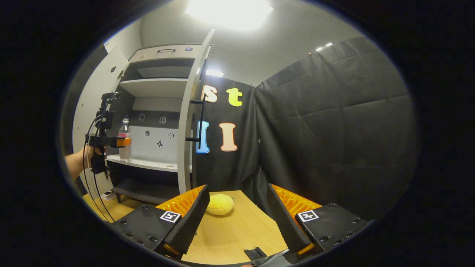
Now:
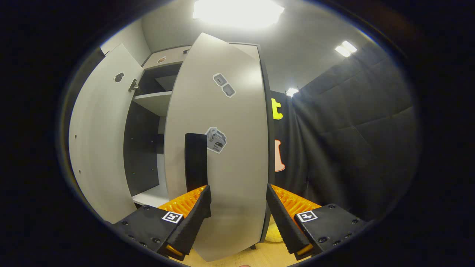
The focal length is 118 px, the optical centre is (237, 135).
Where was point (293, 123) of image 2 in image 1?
[251, 110]
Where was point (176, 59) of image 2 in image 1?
[153, 56]
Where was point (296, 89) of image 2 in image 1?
[260, 82]
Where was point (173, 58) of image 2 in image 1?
[151, 55]
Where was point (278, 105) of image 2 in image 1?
[240, 94]
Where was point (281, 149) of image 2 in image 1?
[235, 132]
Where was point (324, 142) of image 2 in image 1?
[274, 128]
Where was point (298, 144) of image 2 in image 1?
[252, 129]
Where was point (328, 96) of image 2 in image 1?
[284, 88]
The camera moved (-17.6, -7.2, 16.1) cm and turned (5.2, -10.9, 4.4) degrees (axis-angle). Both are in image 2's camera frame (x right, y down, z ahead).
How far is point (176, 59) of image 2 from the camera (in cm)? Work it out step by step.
In image 1: (153, 56)
Lens distortion: too large to triangulate
Estimated depth ~ 33.9 cm
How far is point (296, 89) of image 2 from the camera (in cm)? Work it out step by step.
In image 1: (260, 82)
Lens distortion: too large to triangulate
Estimated depth ~ 114.9 cm
